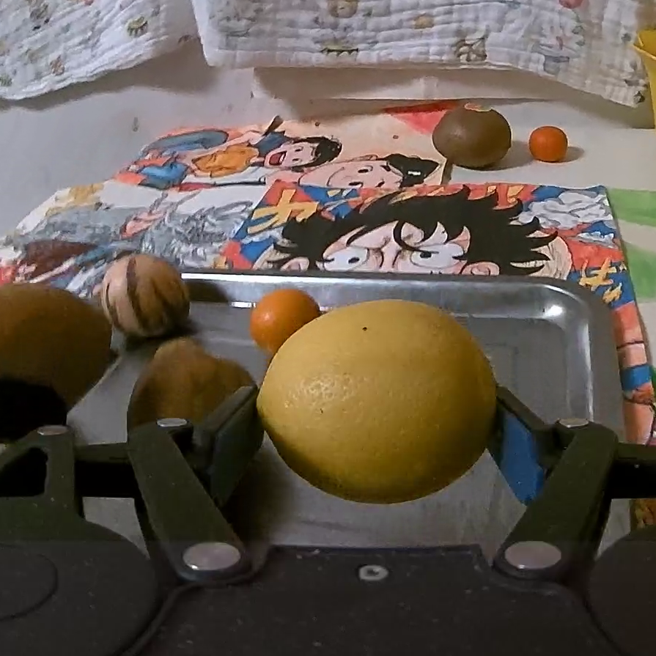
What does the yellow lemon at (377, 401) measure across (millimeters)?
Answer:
51mm
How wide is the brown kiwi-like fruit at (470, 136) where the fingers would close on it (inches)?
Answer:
2.6in
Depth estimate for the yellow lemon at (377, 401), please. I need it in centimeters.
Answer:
11.1cm
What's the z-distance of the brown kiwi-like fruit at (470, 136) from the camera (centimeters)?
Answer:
43.3cm
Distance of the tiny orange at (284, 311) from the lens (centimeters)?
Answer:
25.6cm
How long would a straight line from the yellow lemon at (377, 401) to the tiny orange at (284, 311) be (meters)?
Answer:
0.151m
